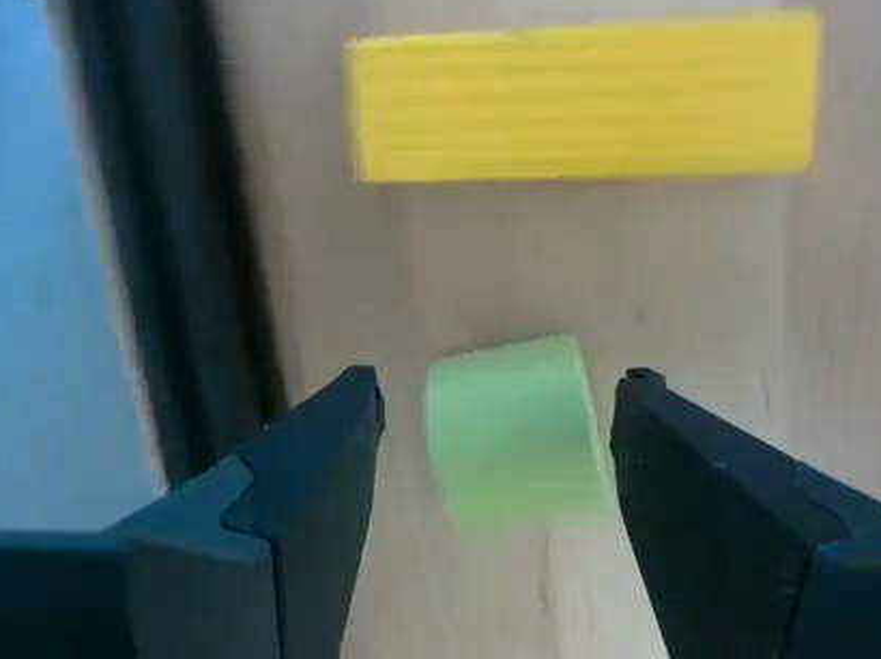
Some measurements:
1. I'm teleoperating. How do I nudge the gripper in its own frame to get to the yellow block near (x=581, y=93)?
Right: 14 millimeters; up: 45 millimeters; forward: 21 millimeters.
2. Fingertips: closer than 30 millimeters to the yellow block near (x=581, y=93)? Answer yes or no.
No.
